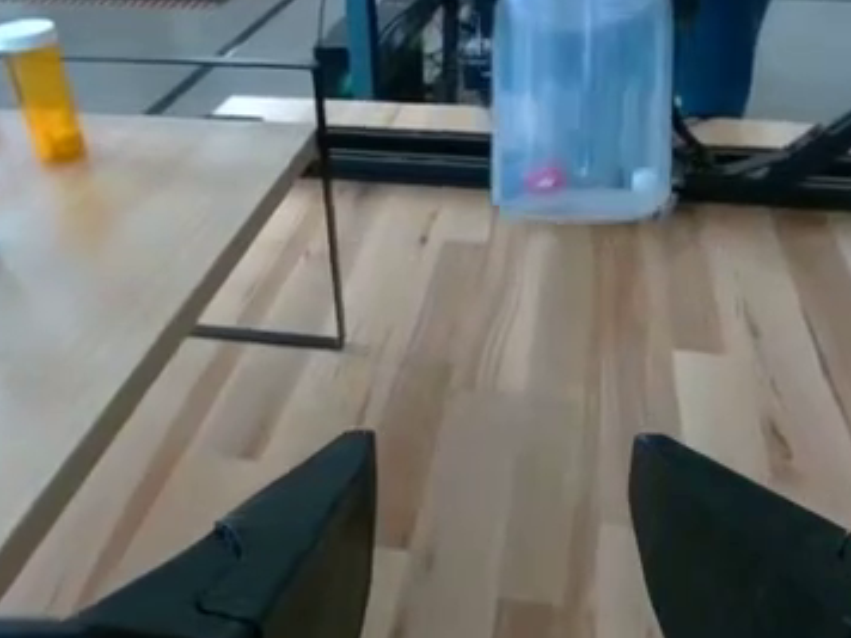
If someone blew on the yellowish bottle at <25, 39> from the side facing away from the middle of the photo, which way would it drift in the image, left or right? right
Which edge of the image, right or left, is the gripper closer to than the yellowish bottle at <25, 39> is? right
